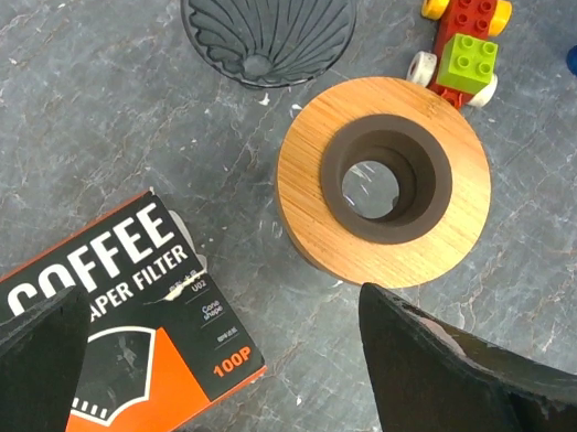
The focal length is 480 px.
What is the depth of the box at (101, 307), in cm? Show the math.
Actual span ≈ 13.2 cm
Opposite edges: (61, 243), (175, 426)
Span in pixels = √((175 - 61)² + (426 - 243)²) = 216 px
Distance = focal length × actual span / span in pixels = 480 × 13.2 / 216 = 29.3 cm
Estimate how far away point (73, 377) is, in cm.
13.4
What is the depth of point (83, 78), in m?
0.370
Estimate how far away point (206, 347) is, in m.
0.289
